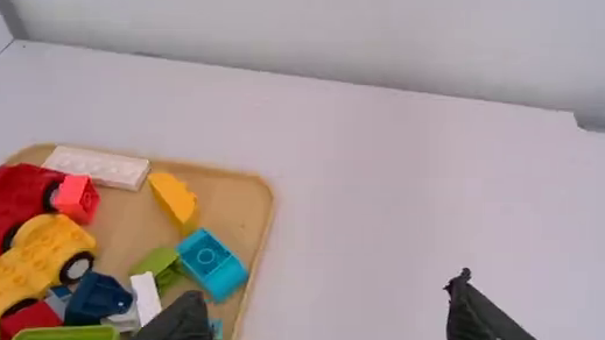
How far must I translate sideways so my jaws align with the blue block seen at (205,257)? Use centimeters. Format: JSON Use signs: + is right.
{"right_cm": -9.7}
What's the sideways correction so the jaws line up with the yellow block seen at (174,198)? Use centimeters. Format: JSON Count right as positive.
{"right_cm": -12.9}
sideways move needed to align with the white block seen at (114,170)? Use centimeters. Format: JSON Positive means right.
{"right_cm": -20.1}
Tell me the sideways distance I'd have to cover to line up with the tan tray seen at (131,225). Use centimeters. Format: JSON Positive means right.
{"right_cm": -17.3}
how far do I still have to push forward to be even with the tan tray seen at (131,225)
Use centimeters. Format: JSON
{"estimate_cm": 25.9}
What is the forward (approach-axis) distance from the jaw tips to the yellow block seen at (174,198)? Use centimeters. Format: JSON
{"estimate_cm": 25.7}
